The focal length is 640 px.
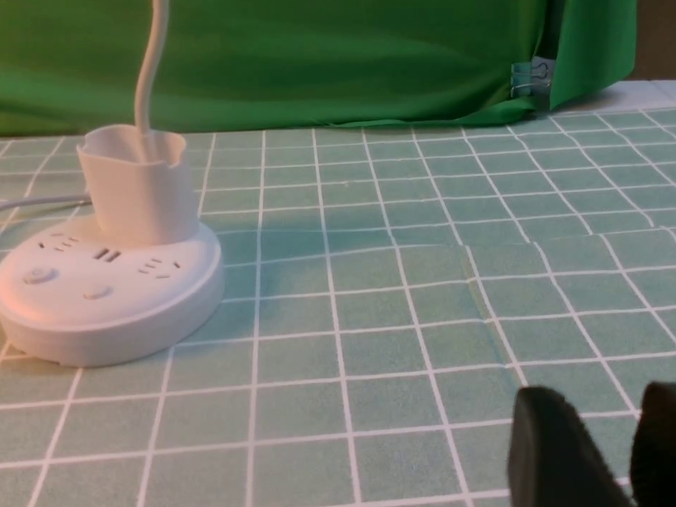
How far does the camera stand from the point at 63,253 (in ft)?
1.315

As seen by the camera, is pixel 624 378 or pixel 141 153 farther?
pixel 141 153

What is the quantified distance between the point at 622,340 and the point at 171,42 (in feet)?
1.501

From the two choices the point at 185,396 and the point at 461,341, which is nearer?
the point at 185,396

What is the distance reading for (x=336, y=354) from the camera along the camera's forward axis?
366 millimetres

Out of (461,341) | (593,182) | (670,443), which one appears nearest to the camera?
(670,443)

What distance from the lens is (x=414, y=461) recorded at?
0.304 meters

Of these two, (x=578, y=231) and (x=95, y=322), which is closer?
(x=95, y=322)

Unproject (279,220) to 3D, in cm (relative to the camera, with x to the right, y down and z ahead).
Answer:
(-4.4, -2.5, 49.0)

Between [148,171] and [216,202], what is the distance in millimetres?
135

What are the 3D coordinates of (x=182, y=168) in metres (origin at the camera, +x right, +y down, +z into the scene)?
(-0.094, -0.051, 0.394)

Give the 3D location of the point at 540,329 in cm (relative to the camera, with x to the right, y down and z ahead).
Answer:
(12.0, 4.5, 38.1)

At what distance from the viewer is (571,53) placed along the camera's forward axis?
0.614m

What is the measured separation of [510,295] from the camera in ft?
1.337

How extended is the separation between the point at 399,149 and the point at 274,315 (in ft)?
0.836

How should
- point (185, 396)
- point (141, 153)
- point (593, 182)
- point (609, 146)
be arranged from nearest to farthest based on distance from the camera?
point (185, 396) < point (141, 153) < point (593, 182) < point (609, 146)

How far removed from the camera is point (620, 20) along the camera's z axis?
0.613 m

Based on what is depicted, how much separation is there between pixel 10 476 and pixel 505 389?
0.246 metres

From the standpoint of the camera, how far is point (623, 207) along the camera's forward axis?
498 mm

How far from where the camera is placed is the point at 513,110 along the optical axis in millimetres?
628

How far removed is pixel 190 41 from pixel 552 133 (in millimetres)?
348

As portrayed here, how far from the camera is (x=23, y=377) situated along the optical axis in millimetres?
355

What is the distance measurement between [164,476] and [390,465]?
0.343ft
